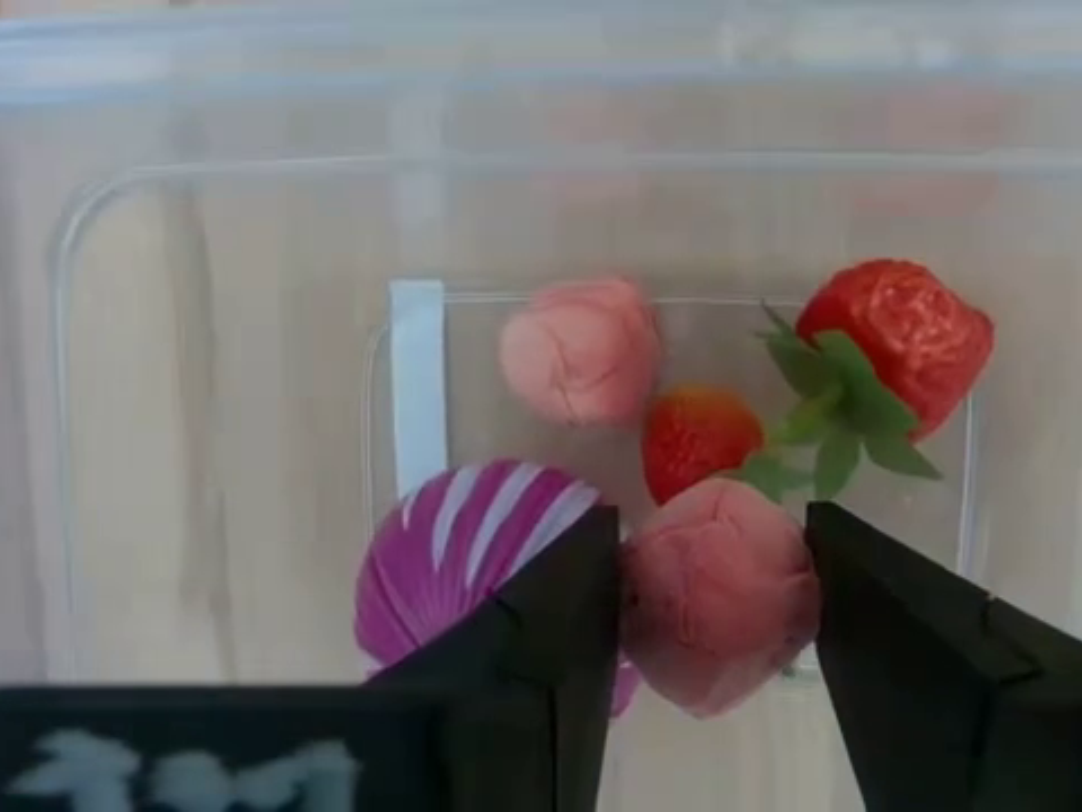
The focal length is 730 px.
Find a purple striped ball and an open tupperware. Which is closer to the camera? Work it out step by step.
Purple striped ball: at (447, 567), depth ≈ 11.7 cm
Open tupperware: at (122, 251), depth ≈ 16.5 cm
Comparison: 11.7 < 16.5
Closer: purple striped ball
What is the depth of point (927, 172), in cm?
14.0
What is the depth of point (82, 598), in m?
0.18
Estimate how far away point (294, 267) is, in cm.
16.0
